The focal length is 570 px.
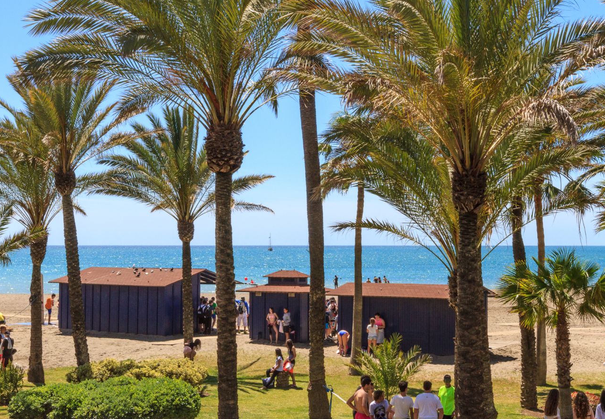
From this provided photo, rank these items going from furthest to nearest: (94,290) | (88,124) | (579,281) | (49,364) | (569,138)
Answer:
(94,290)
(49,364)
(88,124)
(579,281)
(569,138)

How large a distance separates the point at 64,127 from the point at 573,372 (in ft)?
52.3

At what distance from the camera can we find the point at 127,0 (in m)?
8.95

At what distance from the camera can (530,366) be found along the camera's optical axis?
41.7ft

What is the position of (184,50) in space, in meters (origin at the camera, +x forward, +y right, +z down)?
(9.24, -1.91, -2.56)

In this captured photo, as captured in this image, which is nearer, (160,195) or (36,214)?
(36,214)

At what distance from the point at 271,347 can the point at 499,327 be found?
1256 cm

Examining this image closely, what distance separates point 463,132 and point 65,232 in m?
10.5

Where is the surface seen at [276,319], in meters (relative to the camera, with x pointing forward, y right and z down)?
(22.58, -1.01, 4.34)

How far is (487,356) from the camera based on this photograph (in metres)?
10.0

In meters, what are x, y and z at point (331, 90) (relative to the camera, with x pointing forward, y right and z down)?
(10.02, 0.52, -2.08)

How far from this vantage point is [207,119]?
981 centimetres

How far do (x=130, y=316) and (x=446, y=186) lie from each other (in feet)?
59.6

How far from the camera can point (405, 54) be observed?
858 cm

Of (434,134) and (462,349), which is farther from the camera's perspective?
(434,134)

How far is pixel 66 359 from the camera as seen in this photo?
19.4 metres

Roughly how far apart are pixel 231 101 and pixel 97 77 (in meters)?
2.61

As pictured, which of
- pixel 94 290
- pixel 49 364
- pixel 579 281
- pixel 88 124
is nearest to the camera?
pixel 579 281

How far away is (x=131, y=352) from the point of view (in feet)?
67.1

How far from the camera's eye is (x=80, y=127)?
14.6 metres

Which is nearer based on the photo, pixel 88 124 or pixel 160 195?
pixel 88 124

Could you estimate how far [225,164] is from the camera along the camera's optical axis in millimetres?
9588

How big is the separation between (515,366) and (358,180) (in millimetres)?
10833
